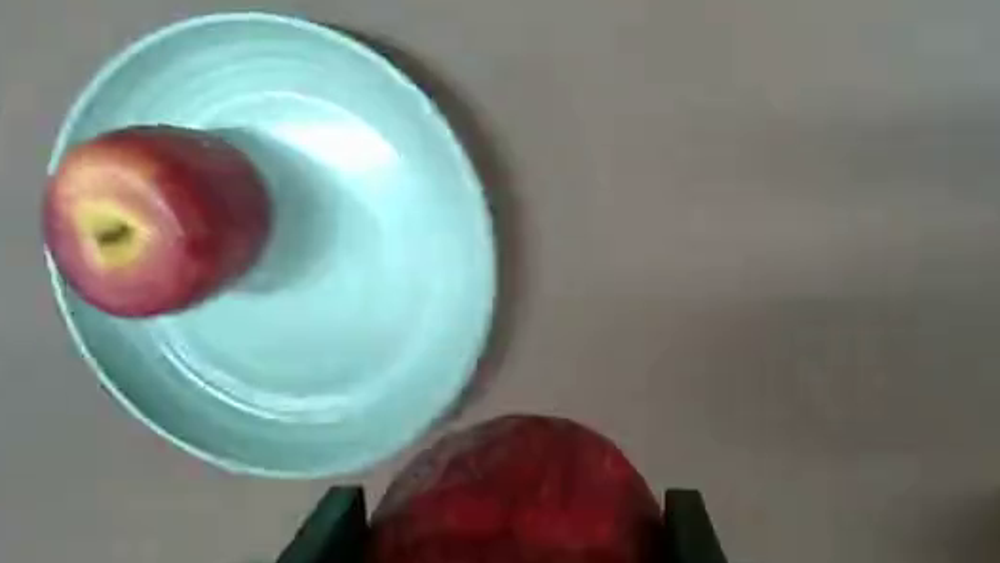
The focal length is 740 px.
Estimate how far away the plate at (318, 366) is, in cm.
31.8
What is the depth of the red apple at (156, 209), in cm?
27.5
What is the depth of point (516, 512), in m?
0.13
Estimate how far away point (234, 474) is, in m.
0.35
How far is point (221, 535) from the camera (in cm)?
36.3
